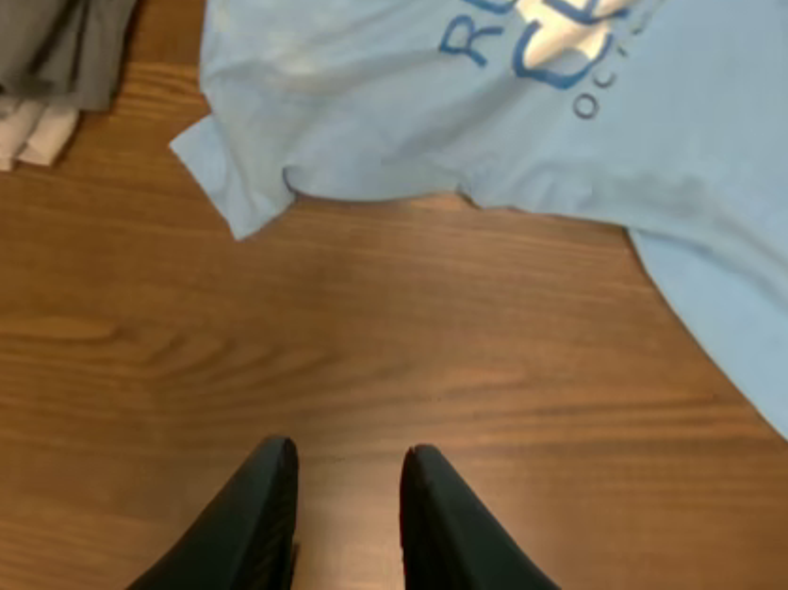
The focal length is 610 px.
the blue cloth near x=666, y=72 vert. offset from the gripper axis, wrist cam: 0.012 metres up
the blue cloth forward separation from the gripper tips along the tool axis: 0.286 metres
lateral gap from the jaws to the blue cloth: 0.178 metres right
